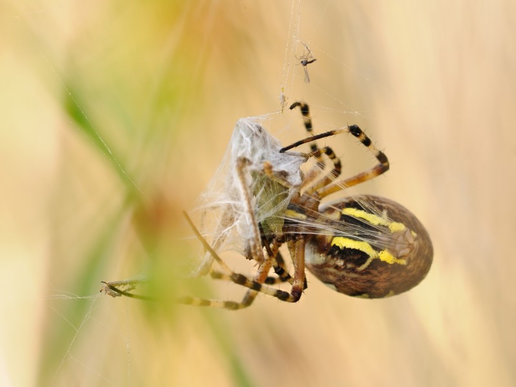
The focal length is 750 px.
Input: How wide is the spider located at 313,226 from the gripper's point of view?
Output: 0.7 inches
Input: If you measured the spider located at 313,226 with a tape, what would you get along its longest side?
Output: 1.2 inches
